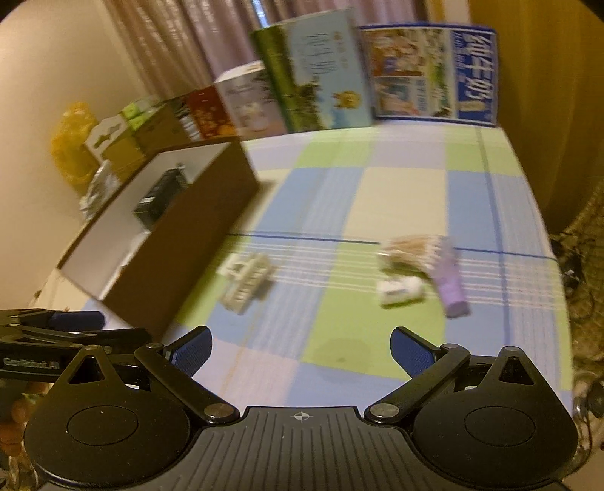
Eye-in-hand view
Operator: Could you tell me the width of the small white bottle?
Robot: The width of the small white bottle is 3.1 cm.
Operator: nearer the camera? the white clip or the small white bottle
Robot: Of the white clip and the small white bottle, the one in front from the camera's view is the small white bottle.
Operator: Need depth of the purple tube from the camera.
Robot: The distance from the camera to the purple tube is 26.7 cm.
